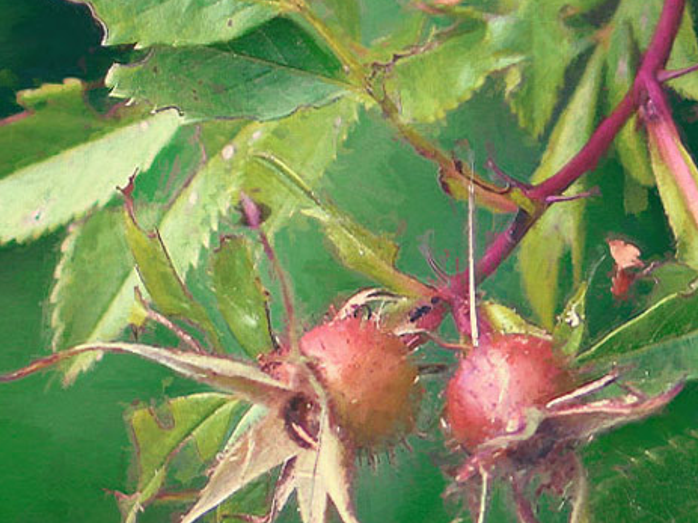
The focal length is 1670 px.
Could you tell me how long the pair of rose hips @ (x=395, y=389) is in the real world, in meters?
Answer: 0.025 m
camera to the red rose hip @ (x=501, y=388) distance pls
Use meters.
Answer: 0.138 m
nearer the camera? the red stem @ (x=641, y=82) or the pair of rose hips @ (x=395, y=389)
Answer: the pair of rose hips
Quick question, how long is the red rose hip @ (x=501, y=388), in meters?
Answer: 0.011 m
